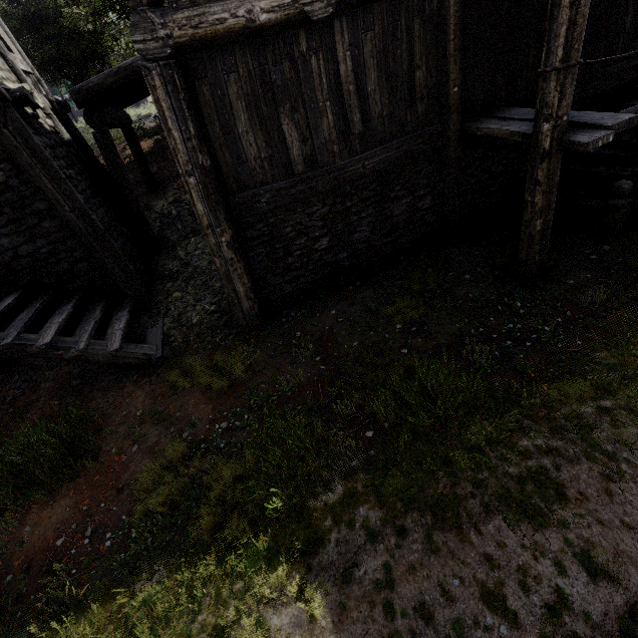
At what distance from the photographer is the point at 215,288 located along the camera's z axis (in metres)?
8.20

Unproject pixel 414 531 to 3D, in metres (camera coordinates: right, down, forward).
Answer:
(0.98, 2.18, 3.29)

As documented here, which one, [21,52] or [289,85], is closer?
[289,85]

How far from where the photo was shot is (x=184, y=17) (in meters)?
4.49

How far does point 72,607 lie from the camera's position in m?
3.57

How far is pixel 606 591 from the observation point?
8.69ft

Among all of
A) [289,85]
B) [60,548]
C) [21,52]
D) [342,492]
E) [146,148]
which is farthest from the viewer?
[146,148]

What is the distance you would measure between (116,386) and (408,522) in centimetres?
610

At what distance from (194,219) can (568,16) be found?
10377mm

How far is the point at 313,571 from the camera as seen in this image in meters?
3.26

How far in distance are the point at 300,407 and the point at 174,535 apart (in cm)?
226

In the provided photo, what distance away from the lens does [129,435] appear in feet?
18.2

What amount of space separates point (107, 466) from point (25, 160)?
5.96m

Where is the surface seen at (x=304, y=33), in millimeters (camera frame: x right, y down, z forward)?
(-232, -4473, 5031)

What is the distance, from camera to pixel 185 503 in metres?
4.27

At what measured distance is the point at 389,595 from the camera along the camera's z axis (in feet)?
9.74

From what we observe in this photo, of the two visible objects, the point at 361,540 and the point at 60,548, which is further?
the point at 60,548

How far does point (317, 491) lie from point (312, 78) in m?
6.26

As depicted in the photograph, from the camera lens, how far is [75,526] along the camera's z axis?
14.6 ft

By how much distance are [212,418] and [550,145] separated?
22.0 feet

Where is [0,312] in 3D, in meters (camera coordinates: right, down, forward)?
(-6.09, -0.12, 6.11)

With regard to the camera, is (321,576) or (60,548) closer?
(321,576)

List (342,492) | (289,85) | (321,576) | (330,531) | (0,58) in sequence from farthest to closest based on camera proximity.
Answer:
(0,58) > (289,85) > (342,492) > (330,531) > (321,576)
